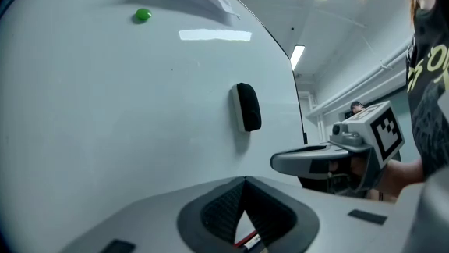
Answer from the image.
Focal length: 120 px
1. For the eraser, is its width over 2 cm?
yes
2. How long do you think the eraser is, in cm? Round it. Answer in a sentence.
End to end, the eraser spans about 10 cm.
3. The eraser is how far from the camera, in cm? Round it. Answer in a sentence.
The range from the camera to the eraser is 23 cm.
